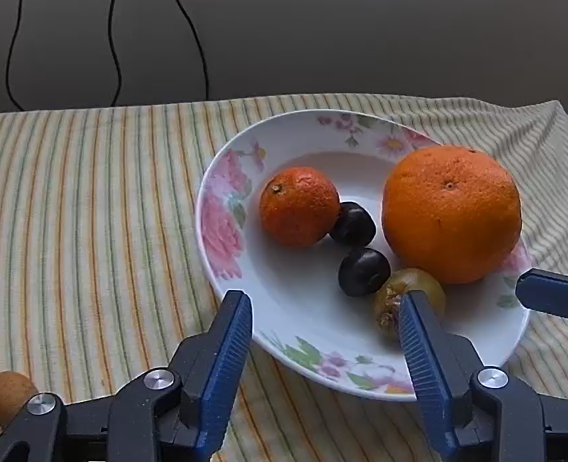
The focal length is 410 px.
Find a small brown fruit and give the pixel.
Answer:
(9,396)

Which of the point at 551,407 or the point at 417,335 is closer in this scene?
the point at 551,407

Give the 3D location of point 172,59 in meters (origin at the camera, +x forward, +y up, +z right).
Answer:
(0.409, 0.184, -0.126)

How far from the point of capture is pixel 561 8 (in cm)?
45.9

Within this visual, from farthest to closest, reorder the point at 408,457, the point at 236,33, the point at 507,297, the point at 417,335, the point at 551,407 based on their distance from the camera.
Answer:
the point at 236,33 → the point at 507,297 → the point at 408,457 → the point at 417,335 → the point at 551,407

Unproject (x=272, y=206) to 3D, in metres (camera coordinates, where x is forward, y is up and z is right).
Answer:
(0.190, 0.011, -0.005)

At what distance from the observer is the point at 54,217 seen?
198mm

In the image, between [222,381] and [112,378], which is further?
[112,378]

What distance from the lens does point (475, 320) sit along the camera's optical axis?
184 millimetres

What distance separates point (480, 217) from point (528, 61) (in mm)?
548

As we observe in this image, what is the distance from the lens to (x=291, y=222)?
0.621 feet

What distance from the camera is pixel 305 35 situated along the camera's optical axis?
43.2cm

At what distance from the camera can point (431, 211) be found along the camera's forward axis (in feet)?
0.580

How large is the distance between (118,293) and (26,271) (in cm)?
5.1

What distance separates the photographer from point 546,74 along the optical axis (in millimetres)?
569

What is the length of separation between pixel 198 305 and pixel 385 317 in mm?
85

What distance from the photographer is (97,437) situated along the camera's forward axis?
7.1cm

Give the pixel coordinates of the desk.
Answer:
(1, 219)

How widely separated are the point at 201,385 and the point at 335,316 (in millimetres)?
113
